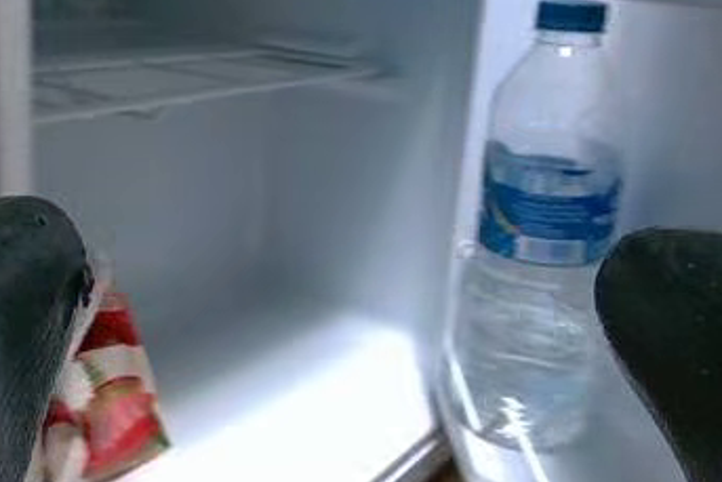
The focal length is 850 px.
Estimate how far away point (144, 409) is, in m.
0.421
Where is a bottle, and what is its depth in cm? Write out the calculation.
Position in the image: (525, 329)
Edge pixels: (480, 213), (611, 231)
Size in pixels = √((611 − 480)² + (231 − 213)²) = 132 px
Real size ≈ 5.5 cm
Distance from the camera = focal length × real size ÷ size in pixels = 850 × 5.5 ÷ 132 = 35.4 cm
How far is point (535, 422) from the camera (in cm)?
40.2
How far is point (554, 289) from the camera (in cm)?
36.8
